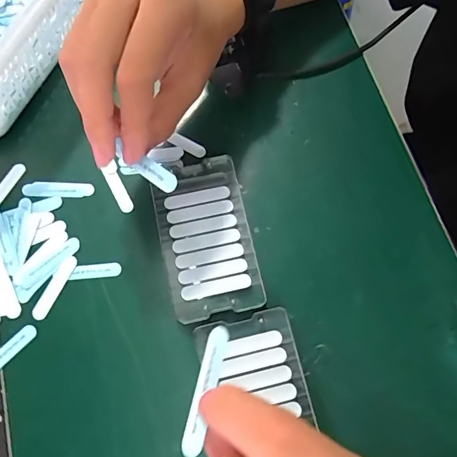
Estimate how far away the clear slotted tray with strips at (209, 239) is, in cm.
30.4
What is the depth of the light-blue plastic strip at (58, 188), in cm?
31.9
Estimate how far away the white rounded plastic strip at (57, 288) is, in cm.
29.5
